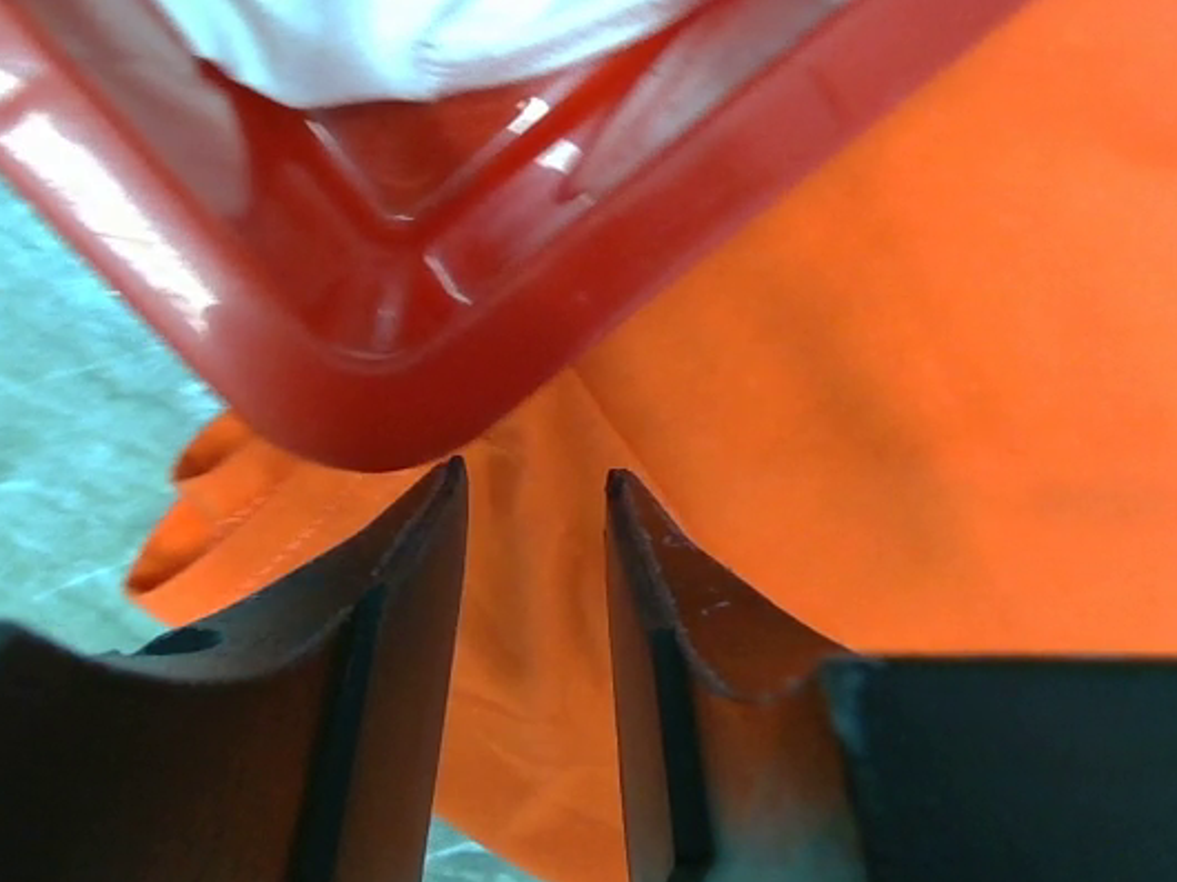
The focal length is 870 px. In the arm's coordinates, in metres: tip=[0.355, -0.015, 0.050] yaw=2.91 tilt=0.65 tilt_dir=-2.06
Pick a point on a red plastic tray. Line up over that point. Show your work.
Red plastic tray: pixel (378, 272)
Where the gripper would land: (510, 425)
Error right in the picture: about -0.026 m
Error up in the picture: about 0.035 m
Picture right, in the arm's axes = (cos(yaw), sin(yaw)) = (cos(2.91), sin(2.91)) = (-0.973, 0.230)
Picture up, in the arm's axes = (-sin(yaw), cos(yaw)) = (-0.230, -0.973)
Move = error right * picture right + error up * picture up = -0.026 * (-0.973, 0.230) + 0.035 * (-0.230, -0.973) = (0.017, -0.040) m
Goal = tip + move = (0.355, -0.015) + (0.017, -0.040) = (0.372, -0.055) m
Length of the move = sqrt(0.017^2 + (-0.040)^2) = 0.043 m
Lined up before moving (within 0.02 m)? 0.043 >= 0.02, so no
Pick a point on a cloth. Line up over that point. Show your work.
Cloth: pixel (960, 405)
Where the gripper would land: (510, 425)
Error right in the picture: about 0.102 m
Error up in the picture: about 0.002 m
Picture right, in the arm's axes = (cos(yaw), sin(yaw)) = (cos(2.91), sin(2.91)) = (-0.973, 0.230)
Picture up, in the arm's axes = (-sin(yaw), cos(yaw)) = (-0.230, -0.973)
Move = error right * picture right + error up * picture up = 0.102 * (-0.973, 0.230) + 0.002 * (-0.230, -0.973) = (-0.100, 0.022) m
Goal = tip + move = (0.355, -0.015) + (-0.100, 0.022) = (0.255, 0.007) m
Length of the move = sqrt((-0.100)^2 + 0.022^2) = 0.102 m
Lined up before moving (within 0.02 m)? 0.102 >= 0.02, so no
